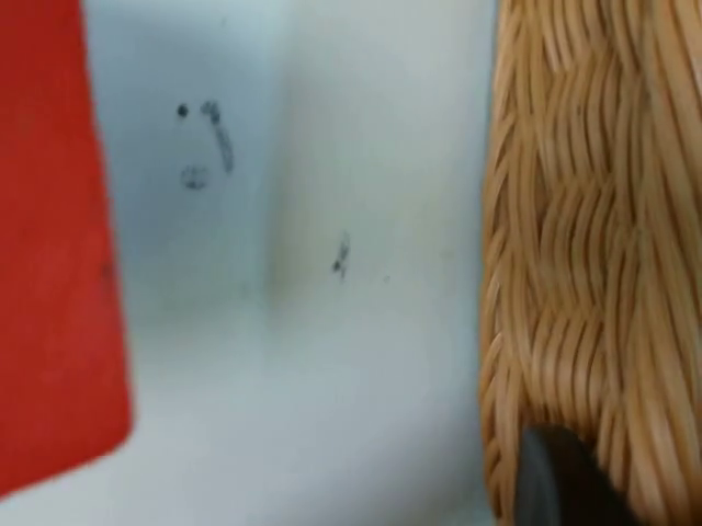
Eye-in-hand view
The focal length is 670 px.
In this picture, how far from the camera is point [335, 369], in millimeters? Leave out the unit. 151
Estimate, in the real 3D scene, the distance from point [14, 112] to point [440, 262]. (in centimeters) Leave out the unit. 10.3
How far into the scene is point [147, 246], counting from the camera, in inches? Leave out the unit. 4.5
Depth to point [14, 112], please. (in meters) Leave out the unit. 0.101
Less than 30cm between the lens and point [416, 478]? yes
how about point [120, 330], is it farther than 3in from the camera yes
